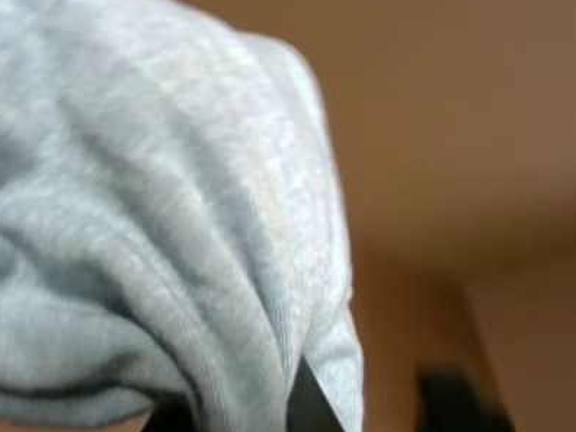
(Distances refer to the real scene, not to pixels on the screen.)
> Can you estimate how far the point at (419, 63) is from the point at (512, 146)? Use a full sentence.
The 3D distance between the point at (512, 146) and the point at (419, 63) comes to 0.217 m.
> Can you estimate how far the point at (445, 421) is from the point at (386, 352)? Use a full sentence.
The 3D distance between the point at (386, 352) and the point at (445, 421) comes to 0.138 m.
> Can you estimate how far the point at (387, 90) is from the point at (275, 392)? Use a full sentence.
The 3D distance between the point at (275, 392) and the point at (387, 90) comes to 0.468 m.
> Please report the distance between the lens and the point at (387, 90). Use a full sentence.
In camera coordinates, the point at (387, 90) has a depth of 0.500 m.
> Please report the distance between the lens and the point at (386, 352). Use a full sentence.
The point at (386, 352) has a depth from the camera of 0.690 m.
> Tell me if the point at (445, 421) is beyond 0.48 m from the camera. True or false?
true
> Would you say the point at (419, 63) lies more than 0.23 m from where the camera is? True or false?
true
